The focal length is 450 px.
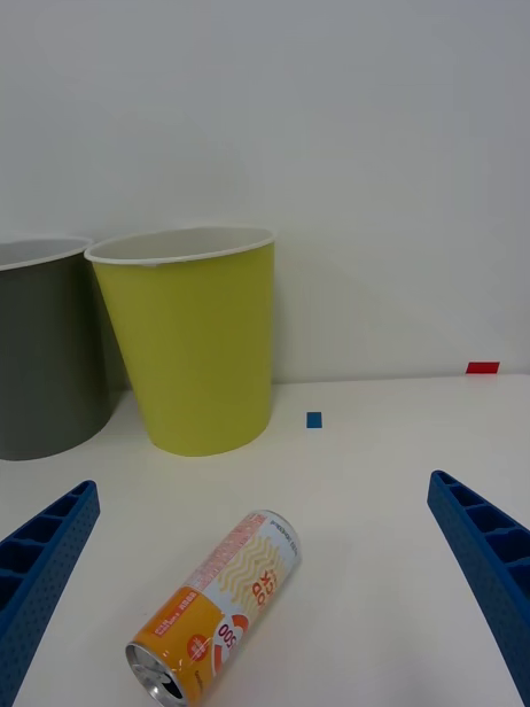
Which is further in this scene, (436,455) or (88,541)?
(436,455)

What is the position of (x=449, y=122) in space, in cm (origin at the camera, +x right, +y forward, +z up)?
(21.4, 52.5, 26.9)

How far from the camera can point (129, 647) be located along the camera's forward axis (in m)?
0.272

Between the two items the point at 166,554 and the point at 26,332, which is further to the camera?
the point at 26,332

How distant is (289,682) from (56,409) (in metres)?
0.372

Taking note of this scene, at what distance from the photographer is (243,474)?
478 mm

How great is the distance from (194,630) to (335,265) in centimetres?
45.7

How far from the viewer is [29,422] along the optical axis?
50.3 cm

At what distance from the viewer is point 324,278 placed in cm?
60.8

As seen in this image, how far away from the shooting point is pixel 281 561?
0.327 m

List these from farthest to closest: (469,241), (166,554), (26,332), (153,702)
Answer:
1. (469,241)
2. (26,332)
3. (166,554)
4. (153,702)

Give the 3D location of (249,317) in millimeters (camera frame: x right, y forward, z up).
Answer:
(-16, 462, 37)

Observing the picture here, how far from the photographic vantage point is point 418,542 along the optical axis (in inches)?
15.00

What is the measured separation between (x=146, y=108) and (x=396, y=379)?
483 millimetres

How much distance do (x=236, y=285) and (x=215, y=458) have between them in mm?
200

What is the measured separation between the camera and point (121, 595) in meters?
0.348

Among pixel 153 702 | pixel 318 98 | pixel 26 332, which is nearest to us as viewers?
pixel 153 702

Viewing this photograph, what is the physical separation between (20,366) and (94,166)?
263mm

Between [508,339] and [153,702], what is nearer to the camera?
[153,702]

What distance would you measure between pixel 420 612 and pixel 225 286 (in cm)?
31.0

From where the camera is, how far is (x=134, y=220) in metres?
0.583

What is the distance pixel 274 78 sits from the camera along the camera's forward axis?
0.510m

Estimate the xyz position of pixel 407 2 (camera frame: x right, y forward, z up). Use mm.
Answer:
(151, 479, 371)
